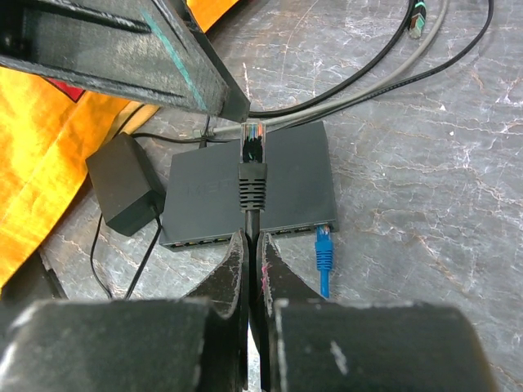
<question>To crop this photo so the black adapter brick at (123,192) stays in but the switch is cut off, which side should I trim from, left or right?</question>
<answer>right</answer>
<question>Of left or right, which half of the picture lacks the black adapter brick at (123,192)?</question>
<answer>right</answer>
